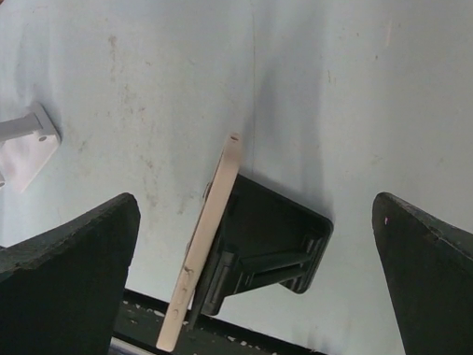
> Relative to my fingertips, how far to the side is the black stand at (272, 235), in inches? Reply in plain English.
The left-right offset of the black stand at (272, 235) with respect to the end effector is 0.6 in to the right.
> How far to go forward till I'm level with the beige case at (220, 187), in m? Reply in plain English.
In the gripper's forward direction, the gap from the tips to the beige case at (220, 187) measures 0.056 m.
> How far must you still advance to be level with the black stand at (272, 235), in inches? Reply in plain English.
The axial distance from the jaws to the black stand at (272, 235) is 3.0 in.
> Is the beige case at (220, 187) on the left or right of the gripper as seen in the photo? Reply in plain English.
The beige case at (220, 187) is positioned to the gripper's left.
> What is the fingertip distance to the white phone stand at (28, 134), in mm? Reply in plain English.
The distance from the fingertips to the white phone stand at (28, 134) is 396 mm.
